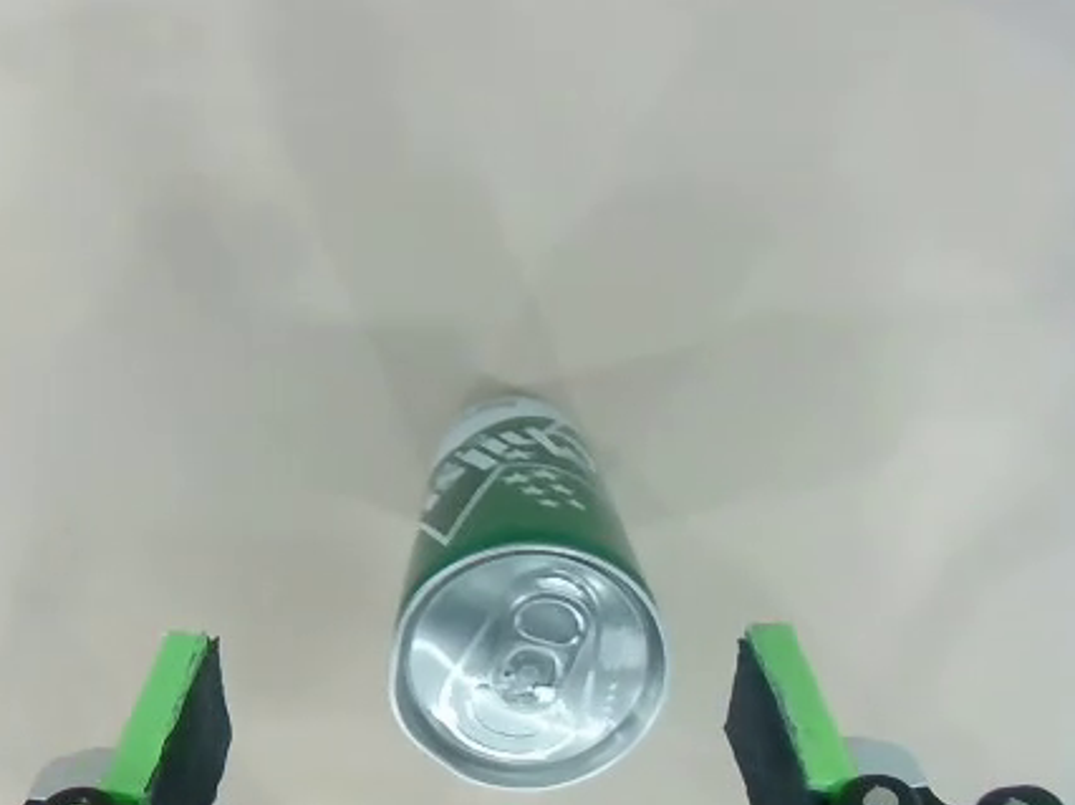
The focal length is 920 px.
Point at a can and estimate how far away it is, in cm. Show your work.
Position in the image: (528, 649)
Edge pixels: (405, 593), (647, 593)
Apparent size = 647 - 405 = 242 px
Physical size ≈ 4.4 cm
Depth = focal length × physical size / apparent size = 920 × 4.4 / 242 = 16.7 cm
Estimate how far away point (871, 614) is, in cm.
28.4
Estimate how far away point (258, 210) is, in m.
0.28
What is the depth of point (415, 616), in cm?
16.1
